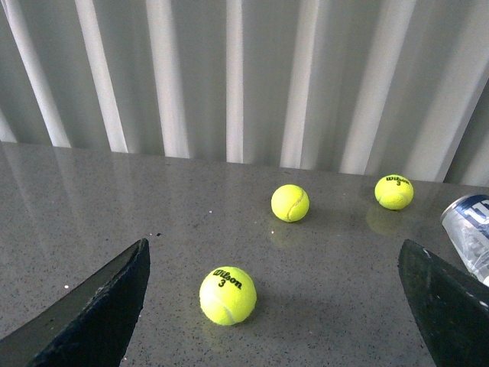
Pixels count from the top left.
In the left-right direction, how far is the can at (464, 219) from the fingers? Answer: 29.4 centimeters right
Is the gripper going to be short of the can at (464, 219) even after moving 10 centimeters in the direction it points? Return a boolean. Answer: True
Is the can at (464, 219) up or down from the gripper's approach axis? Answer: Down
